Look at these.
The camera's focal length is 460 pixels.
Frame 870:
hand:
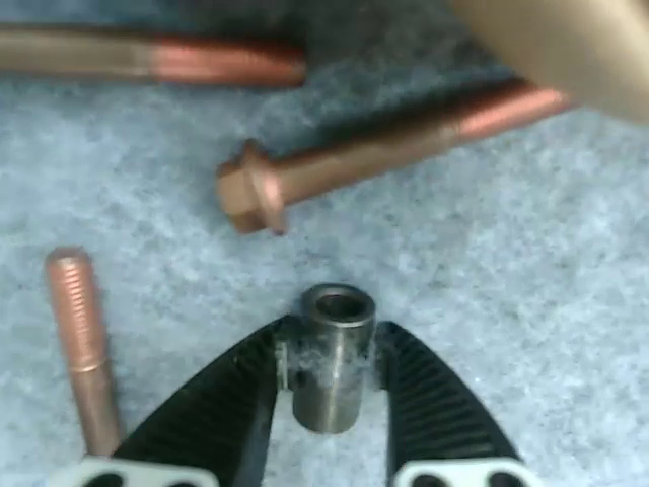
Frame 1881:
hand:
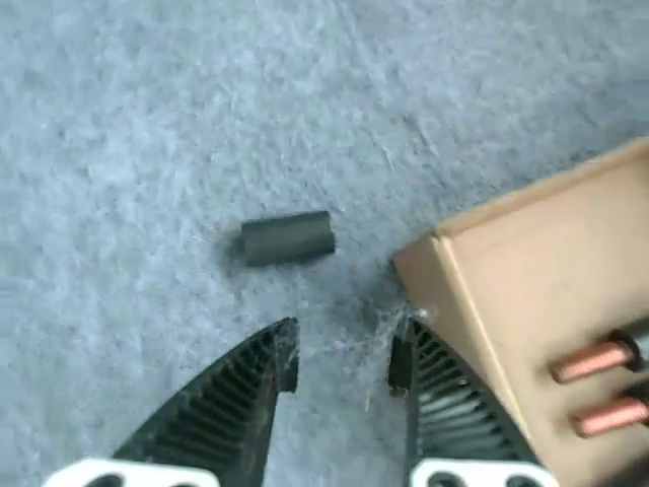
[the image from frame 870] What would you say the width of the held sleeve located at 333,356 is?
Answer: Something like 2.4 cm.
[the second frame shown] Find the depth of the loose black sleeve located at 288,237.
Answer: Looks like 16.9 cm.
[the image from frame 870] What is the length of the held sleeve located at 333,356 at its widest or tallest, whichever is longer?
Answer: It's about 3.7 cm long.
